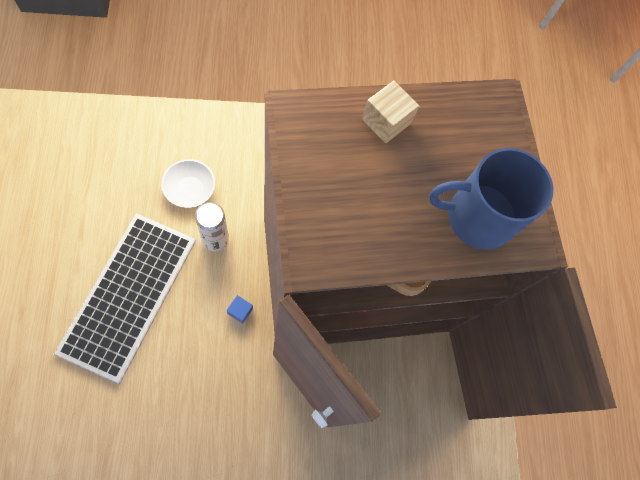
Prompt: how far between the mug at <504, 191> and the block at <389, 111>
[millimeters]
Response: Around 172 millimeters, point to point.

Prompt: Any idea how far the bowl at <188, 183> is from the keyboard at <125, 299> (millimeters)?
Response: Approximately 264 millimeters.

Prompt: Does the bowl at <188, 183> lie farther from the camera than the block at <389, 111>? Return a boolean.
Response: true

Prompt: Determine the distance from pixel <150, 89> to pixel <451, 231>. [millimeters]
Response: Approximately 1854 millimeters.

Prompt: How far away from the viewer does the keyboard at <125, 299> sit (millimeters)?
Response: I'd estimate 1081 millimeters.

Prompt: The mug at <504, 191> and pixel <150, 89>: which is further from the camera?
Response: Pixel <150, 89>.

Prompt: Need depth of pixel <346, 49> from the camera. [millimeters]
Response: Around 2401 millimeters.

